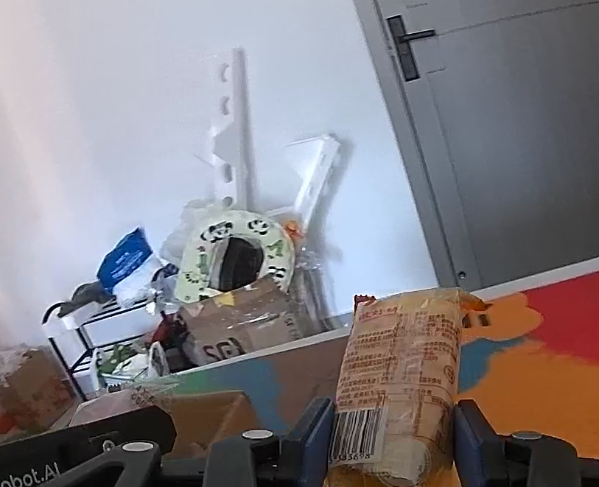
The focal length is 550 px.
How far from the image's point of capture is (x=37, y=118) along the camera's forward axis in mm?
2075

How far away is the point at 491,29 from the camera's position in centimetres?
169.2

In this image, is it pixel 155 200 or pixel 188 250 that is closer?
pixel 188 250

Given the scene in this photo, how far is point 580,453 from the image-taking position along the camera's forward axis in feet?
0.98

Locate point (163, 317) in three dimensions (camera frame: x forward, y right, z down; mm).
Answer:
(2049, -525, 272)

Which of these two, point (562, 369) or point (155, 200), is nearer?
point (562, 369)

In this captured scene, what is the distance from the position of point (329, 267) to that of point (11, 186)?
1.46m

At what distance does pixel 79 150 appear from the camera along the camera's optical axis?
6.851 ft

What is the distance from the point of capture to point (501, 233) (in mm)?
1918

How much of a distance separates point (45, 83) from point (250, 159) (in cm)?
94.7

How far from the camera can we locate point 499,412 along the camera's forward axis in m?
0.37

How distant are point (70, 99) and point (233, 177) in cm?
78.5

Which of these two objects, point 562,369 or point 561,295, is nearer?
point 562,369

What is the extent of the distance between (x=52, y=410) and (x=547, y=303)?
2.45m

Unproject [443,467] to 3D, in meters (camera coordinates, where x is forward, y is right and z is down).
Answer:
(0.122, 0.034, 0.054)

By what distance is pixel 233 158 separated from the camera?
190.4 cm

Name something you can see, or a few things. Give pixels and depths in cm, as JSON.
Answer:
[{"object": "cardboard box", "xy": [210, 410], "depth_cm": 34.1}, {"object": "long orange cracker pack", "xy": [401, 376], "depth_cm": 14.1}]

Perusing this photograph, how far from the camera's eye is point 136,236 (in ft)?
6.98
